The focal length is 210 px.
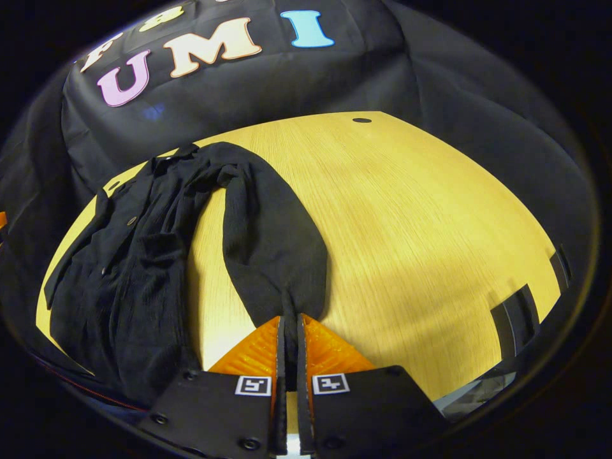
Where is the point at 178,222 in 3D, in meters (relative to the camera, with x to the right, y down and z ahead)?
(-0.149, -0.014, 0.216)

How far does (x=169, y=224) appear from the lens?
219mm

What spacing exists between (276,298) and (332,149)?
0.972 ft

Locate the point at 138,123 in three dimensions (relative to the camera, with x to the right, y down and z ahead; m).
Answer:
(-0.651, -0.520, 0.534)

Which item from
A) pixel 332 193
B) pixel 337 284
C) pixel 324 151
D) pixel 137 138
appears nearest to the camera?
pixel 337 284

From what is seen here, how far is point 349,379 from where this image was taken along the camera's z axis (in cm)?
5.9

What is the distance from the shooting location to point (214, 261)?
0.187 meters

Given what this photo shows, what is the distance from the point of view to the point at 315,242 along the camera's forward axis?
0.181 meters

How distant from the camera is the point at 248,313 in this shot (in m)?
0.142

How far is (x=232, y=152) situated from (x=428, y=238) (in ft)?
1.156

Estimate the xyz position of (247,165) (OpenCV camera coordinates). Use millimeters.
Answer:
(-84, -110, 292)

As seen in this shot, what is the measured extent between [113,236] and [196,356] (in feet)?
0.878

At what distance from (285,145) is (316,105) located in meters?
0.477

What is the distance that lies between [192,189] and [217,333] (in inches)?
9.11

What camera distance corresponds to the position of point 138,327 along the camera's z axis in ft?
0.403

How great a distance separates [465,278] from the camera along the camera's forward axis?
0.467 feet

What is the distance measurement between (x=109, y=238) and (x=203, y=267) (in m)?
0.221

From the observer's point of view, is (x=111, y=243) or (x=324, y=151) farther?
(x=324, y=151)

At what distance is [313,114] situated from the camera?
714 millimetres

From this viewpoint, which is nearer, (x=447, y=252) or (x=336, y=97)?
(x=447, y=252)

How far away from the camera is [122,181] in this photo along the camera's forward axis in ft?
1.578

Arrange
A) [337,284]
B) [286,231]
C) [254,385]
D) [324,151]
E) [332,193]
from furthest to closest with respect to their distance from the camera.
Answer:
[324,151], [332,193], [286,231], [337,284], [254,385]

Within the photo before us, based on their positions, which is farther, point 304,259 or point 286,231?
point 286,231
